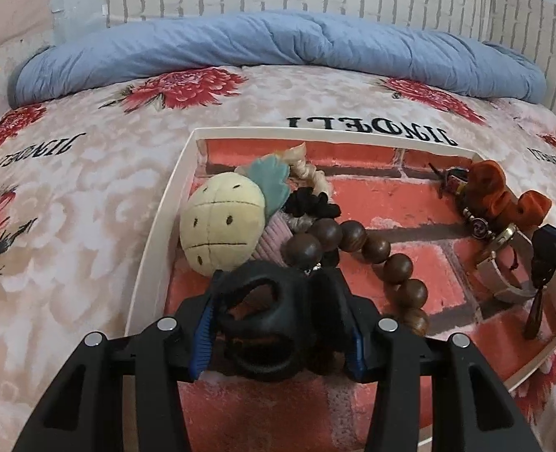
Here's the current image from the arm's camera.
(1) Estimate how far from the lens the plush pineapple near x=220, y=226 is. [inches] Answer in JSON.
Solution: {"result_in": 4.8}
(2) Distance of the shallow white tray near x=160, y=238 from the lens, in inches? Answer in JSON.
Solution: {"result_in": 5.4}
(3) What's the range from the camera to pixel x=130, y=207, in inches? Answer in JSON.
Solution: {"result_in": 7.3}
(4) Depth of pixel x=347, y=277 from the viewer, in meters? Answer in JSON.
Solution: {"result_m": 0.154}
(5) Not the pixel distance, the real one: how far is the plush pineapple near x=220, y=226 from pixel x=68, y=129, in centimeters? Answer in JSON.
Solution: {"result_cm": 41.8}
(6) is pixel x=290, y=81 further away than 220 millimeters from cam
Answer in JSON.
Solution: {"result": true}
